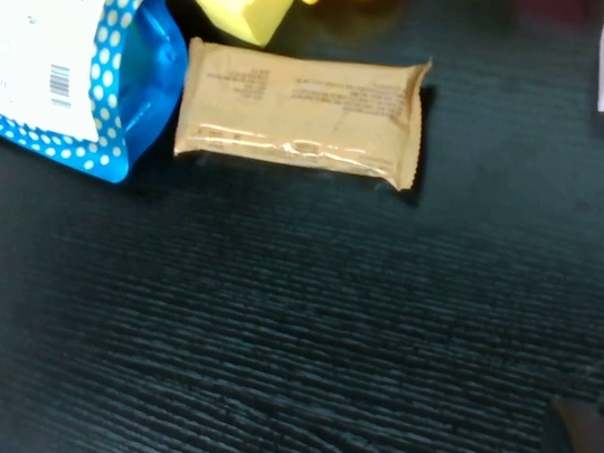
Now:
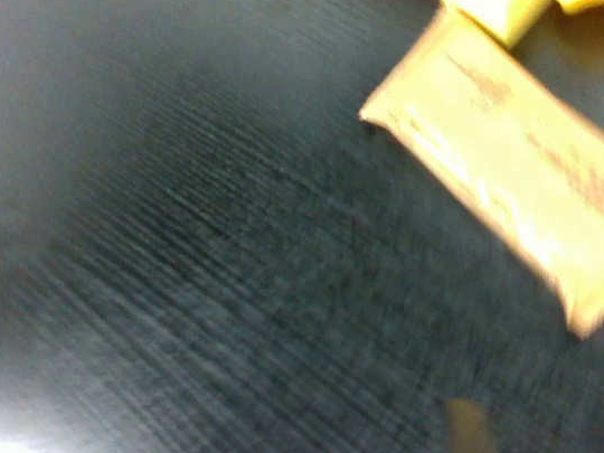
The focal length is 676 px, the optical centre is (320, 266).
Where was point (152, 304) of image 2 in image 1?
[73, 329]
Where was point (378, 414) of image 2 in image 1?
[279, 339]
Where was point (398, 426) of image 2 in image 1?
[297, 342]
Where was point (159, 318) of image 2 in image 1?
[82, 337]
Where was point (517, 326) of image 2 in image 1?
[358, 231]
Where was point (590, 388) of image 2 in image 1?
[424, 255]
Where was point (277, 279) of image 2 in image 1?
[166, 269]
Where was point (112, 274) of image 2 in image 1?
[32, 319]
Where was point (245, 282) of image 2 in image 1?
[141, 282]
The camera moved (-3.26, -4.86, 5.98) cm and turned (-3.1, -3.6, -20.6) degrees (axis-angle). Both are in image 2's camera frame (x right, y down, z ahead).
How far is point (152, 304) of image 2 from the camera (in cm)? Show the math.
In image 1: (73, 329)
Lens distortion: small
Without the rotation = (73, 329) rotated by (3.1, 3.6, 20.6) degrees = (120, 211)
Shift in y = 211 − 304 = -93 px
Pixels from centre = 211 − 266 = -55 px
Depth = (focal length × move down − pixels from centre × move ahead) ÷ shift = (676 × (-4.86) − (-55) × 5.98) ÷ (-93) = (-3285.36 − (-328.9)) ÷ (-93) = -2956.46 ÷ (-93) = 31.8 cm
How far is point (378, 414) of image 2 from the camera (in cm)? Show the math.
In image 1: (279, 339)
Lens distortion: small
Without the rotation = (279, 339) rotated by (3.1, 3.6, 20.6) degrees = (304, 291)
Shift in y = 291 − 414 = -123 px
Pixels from centre = 291 − 266 = 25 px
Depth = (focal length × move down − pixels from centre × move ahead) ÷ shift = (676 × (-4.86) − 25 × 5.98) ÷ (-123) = (-3285.36 − 149.5) ÷ (-123) = -3434.86 ÷ (-123) = 27.9 cm
